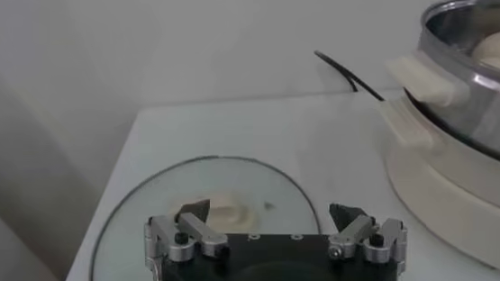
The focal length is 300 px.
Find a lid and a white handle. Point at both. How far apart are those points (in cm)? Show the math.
Lid: at (264, 192), depth ≈ 42.0 cm
White handle: at (434, 86), depth ≈ 27.2 cm
Difference across the image ≈ 19.8 cm
Depth difference = 42.0 - 27.2 = 14.8 cm
Straight-line distance = √(difference across the image² + depth difference²) = √(19.8² + 14.8²) = 24.7 cm
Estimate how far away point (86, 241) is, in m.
0.376
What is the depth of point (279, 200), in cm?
40.8
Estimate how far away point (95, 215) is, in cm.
40.5
